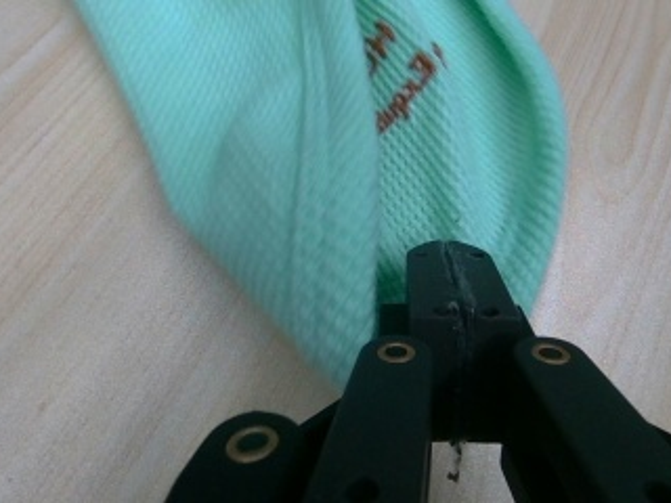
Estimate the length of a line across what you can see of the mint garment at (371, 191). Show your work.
Actual size ≈ 9.3 cm
Endpoints: (166, 191), (560, 191)
Size in the image = 560 - 166 = 394 px
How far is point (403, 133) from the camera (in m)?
0.102
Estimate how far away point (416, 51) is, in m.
0.104
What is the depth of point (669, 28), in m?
0.163
